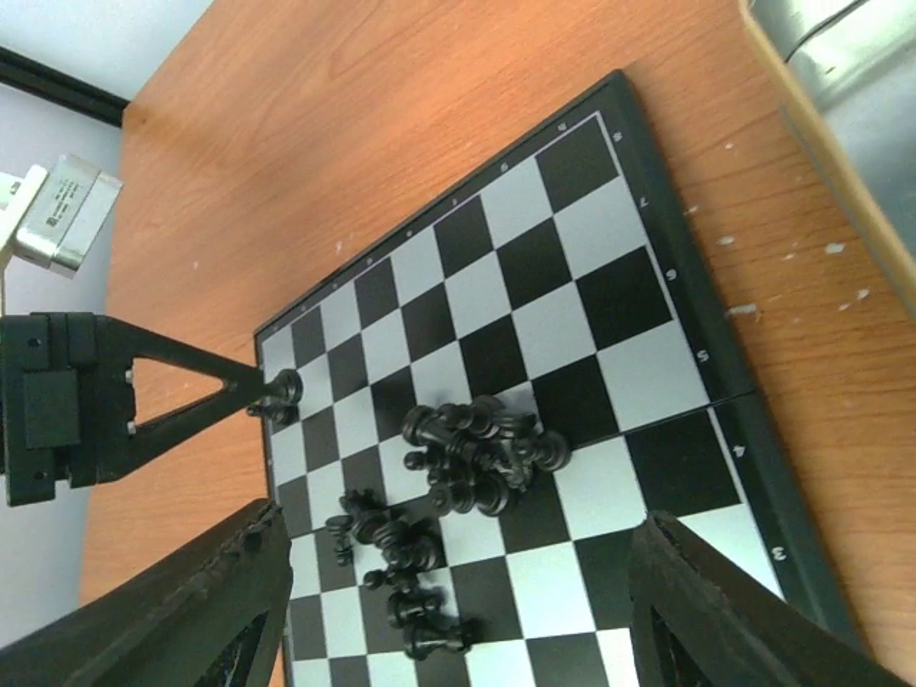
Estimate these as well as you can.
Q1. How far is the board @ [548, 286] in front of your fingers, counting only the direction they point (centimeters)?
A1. Approximately 14.8 centimeters.

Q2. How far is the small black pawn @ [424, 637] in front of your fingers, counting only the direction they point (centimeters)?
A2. Approximately 7.8 centimeters.

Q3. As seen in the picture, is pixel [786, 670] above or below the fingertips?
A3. Below.

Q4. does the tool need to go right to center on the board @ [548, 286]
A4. Yep.

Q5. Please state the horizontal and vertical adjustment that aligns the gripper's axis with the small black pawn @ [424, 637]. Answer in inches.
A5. Left 0.6 inches, down 5.6 inches.

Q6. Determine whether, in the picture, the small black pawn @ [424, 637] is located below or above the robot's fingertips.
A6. Below.

